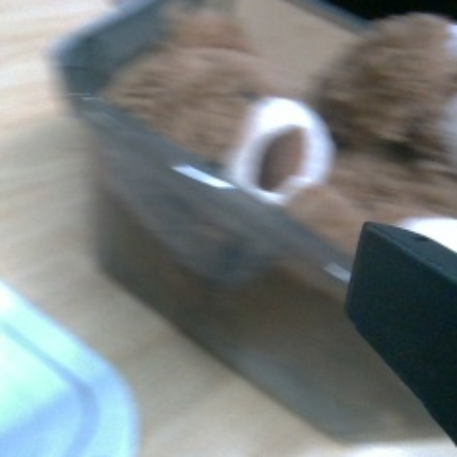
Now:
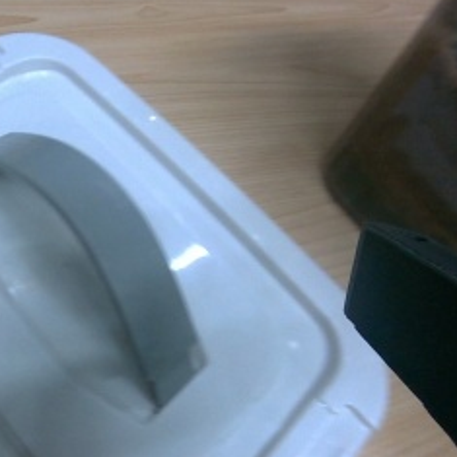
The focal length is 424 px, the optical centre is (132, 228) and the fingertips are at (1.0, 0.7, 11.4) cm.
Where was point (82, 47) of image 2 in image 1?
out of view
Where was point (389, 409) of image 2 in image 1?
[139, 450]
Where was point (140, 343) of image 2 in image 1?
out of view
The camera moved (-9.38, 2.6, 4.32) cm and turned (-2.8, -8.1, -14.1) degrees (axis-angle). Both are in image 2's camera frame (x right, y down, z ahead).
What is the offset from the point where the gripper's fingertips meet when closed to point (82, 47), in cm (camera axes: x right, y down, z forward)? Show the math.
Same point in image 1: out of view, so can't triangulate
Depth by eye: about 24.1 cm
Right of the camera = (x - centre x) * depth / focal length = (82 - 132) * 24.1 / 424 = -2.8 cm
Down from the camera = (y - centre y) * depth / focal length = (47 - 228) * 24.1 / 424 = -10.3 cm
Offset = (right, down, depth) - fingertips = (-2.8, -10.3, 24.1) - (1.0, 0.7, 11.4) = (-3.8, -11.0, 12.7) cm
Between the fingers? no
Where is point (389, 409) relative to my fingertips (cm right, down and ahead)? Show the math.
Same point in image 1: (139, 450)
Lens distortion: small
Corrected for the turn = (139, 450) rotated by (2.8, 8.1, 14.1) degrees = (147, 427)
Shift in x = 147 - 389 = -242 px
Pixels from centre = 147 - 132 = 15 px
Depth = (focal length * move right - pixels from centre * move ahead) / shift = (424 * (-9.38) - 15 * 4.32) / (-242) = (-3977.12 - 64.8) / (-242) = -4041.92 / (-242) = 16.7 cm
Right of the camera: about 10.3 cm
Down from the camera: about 7.2 cm
Offset = (right, down, depth) - fingertips = (10.3, 7.2, 16.7) - (1.0, 0.7, 11.4) = (9.3, 6.5, 5.3) cm
Between the fingers? no
